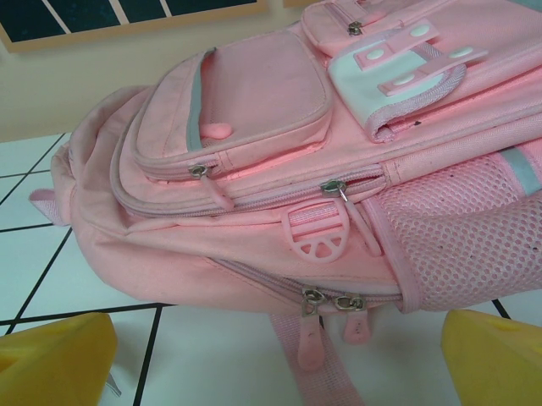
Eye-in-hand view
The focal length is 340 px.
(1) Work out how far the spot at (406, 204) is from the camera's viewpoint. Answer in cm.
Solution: 17.7 centimetres.
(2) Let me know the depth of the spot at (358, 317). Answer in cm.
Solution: 18.1 centimetres.
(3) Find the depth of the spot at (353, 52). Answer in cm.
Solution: 26.0 centimetres.
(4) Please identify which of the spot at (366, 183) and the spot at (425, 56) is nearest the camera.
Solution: The spot at (366, 183).
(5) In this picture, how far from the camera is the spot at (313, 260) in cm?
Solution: 16.8 centimetres.
